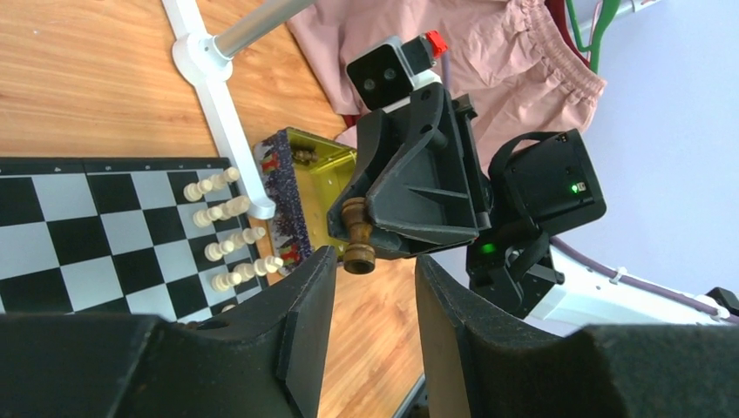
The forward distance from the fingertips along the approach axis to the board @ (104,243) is 73 millimeters.
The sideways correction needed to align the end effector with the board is 200 millimeters to the left.
